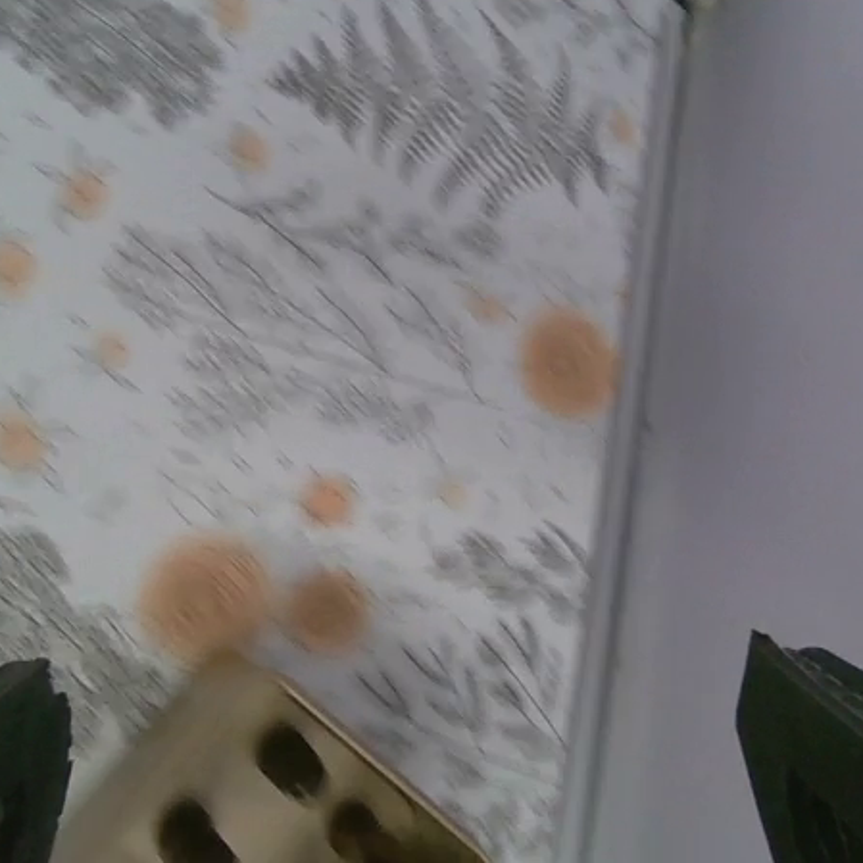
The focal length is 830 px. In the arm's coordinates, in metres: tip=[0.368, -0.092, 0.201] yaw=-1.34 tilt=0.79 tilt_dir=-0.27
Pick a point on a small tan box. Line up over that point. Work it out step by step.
Small tan box: at (246, 785)
Going straight down, the gripper lands at: (173, 637)
Error right in the image ≈ 0.025 m
Error up in the image ≈ -0.047 m
Image right, in the arm's axes = (cos(yaw), sin(yaw)) = (cos(-1.34), sin(-1.34)) = (0.229, -0.973)
Image up, in the arm's axes = (-sin(yaw), cos(yaw)) = (0.973, 0.229)
Move = error right * image right + error up * image up = 0.025 * (0.229, -0.973) + (-0.047) * (0.973, 0.229) = (-0.040, -0.035) m
Target = tip + move = (0.368, -0.092) + (-0.040, -0.035) = (0.328, -0.127) m
Length of the move = sqrt((-0.040)^2 + (-0.035)^2) = 0.053 m
Already lined up (within 0.02 m)? 0.053 >= 0.02, so no
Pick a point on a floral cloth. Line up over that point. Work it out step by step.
Floral cloth: at (110, 233)
Going straight down, the gripper lands at: (173, 637)
Error right in the image ≈ -0.029 m
Error up in the image ≈ 0.133 m
Image right, in the arm's axes = (cos(yaw), sin(yaw)) = (cos(-1.34), sin(-1.34)) = (0.229, -0.973)
Image up, in the arm's axes = (-sin(yaw), cos(yaw)) = (0.973, 0.229)
Move = error right * image right + error up * image up = -0.029 * (0.229, -0.973) + 0.133 * (0.973, 0.229) = (0.123, 0.059) m
Target = tip + move = (0.368, -0.092) + (0.123, 0.059) = (0.491, -0.033) m
Length of the move = sqrt(0.123^2 + 0.059^2) = 0.136 m
Already lined up (within 0.02 m)? 0.136 >= 0.02, so no
